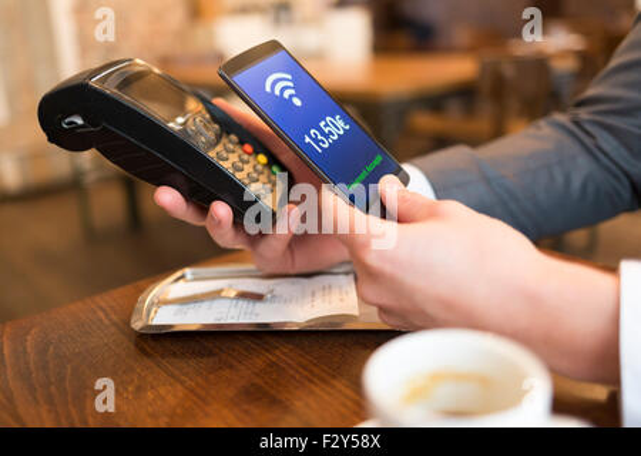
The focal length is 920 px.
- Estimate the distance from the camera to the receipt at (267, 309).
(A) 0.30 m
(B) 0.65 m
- (B)
